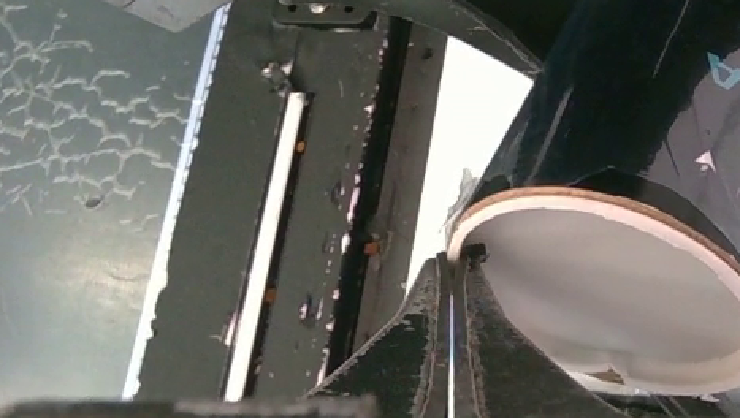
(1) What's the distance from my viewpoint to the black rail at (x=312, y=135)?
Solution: 43 centimetres
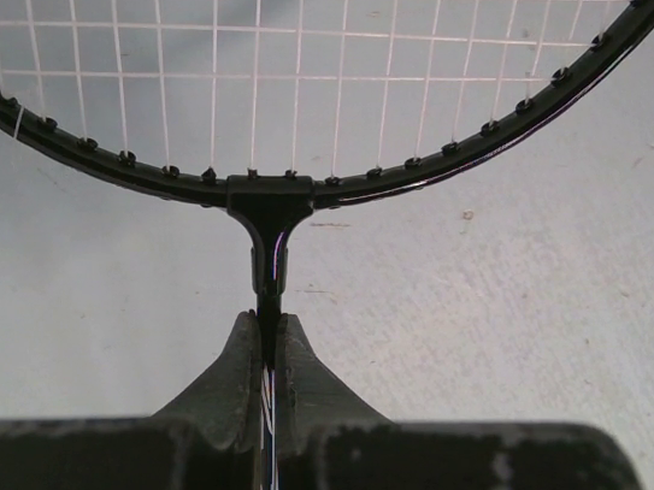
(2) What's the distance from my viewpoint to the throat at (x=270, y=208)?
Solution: 12 centimetres
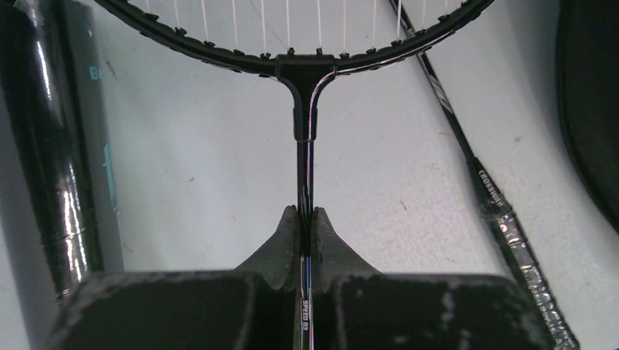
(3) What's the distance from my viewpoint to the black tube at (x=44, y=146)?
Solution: 19 centimetres
